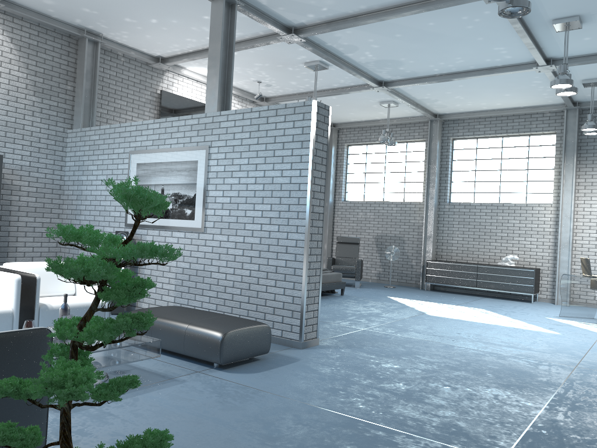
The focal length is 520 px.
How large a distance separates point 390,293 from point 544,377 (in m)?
5.96

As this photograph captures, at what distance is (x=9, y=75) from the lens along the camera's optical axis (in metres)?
7.10

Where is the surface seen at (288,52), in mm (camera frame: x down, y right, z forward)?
(-2729, -163, 8247)

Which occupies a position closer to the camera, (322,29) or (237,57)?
(322,29)

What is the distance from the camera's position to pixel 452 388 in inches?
161

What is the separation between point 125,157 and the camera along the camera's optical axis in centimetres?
695

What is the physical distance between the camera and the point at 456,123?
1177 centimetres

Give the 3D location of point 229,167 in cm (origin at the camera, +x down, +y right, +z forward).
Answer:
(-63, -77, 583)

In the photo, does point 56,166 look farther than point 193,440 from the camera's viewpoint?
Yes

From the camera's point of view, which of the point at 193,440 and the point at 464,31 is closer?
the point at 193,440

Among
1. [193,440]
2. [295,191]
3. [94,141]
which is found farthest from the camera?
[94,141]

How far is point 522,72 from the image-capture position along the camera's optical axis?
8.17m

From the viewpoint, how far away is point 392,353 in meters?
5.22

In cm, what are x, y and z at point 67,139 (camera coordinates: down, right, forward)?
(-127, -348, 780)

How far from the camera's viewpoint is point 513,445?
9.92 feet

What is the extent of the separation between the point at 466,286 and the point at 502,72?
4611 millimetres

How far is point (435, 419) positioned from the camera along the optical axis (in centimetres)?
339

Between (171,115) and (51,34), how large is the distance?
90.9 inches

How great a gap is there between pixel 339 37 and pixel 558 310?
6214 millimetres

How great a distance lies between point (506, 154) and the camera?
11296mm

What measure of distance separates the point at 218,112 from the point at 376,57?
341cm

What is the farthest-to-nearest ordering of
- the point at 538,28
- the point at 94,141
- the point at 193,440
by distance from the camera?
the point at 94,141 → the point at 538,28 → the point at 193,440

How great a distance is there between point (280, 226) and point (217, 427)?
2639 mm
